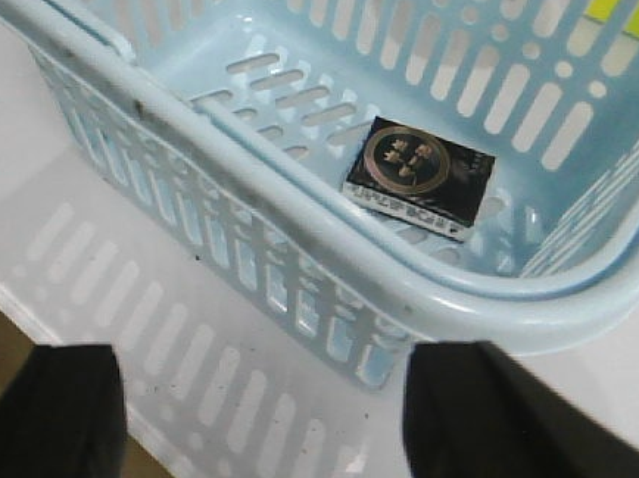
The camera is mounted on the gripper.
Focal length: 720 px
what is distance of the dark tissue pack @ column 414, row 175 to the camera
a) 21.9 centimeters
b) 40.6 centimeters
b
Exceeds 5 centimeters in width: the dark tissue pack @ column 414, row 175?
a) No
b) Yes
b
